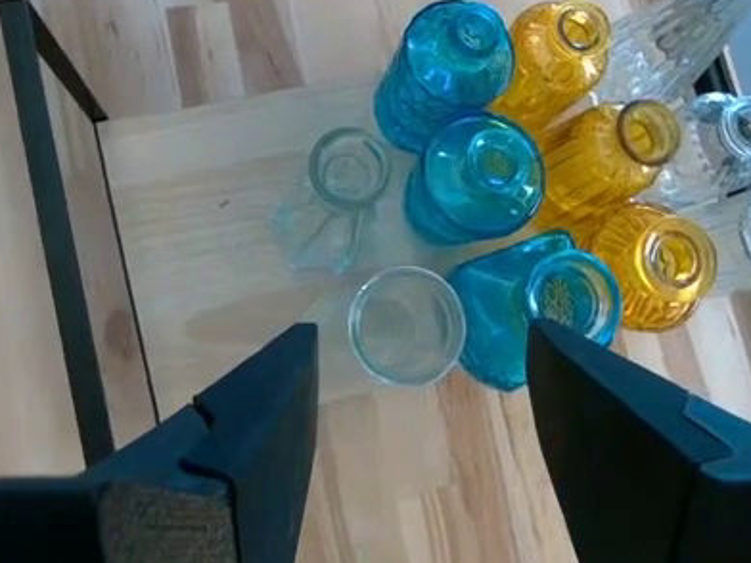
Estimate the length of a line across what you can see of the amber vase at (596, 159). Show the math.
Physical span ≈ 5.4 cm
Opposite edges: (569, 121), (627, 202)
Span in pixels = √((627 - 569)² + (202 - 121)²) = 100 px
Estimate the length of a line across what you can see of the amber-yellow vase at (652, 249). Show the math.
Physical span ≈ 6.8 cm
Opposite edges: (634, 204), (683, 322)
Span in pixels = √((683 - 634)² + (322 - 204)²) = 128 px
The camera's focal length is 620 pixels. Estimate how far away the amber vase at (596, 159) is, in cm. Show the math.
Distance = focal length × physical span / span in pixels = 620 × 5.4 / 100 = 33.5 cm
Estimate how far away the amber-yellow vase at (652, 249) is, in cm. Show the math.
Distance = focal length × physical span / span in pixels = 620 × 6.8 / 128 = 32.9 cm
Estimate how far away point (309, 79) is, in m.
0.453
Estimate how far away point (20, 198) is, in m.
0.401
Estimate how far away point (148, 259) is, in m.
0.366
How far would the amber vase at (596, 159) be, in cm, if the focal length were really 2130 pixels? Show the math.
Distance = focal length × physical span / span in pixels = 2130 × 5.4 / 100 = 115.0 cm
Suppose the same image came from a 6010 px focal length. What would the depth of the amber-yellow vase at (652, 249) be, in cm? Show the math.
Distance = focal length × physical span / span in pixels = 6010 × 6.8 / 128 = 319.3 cm
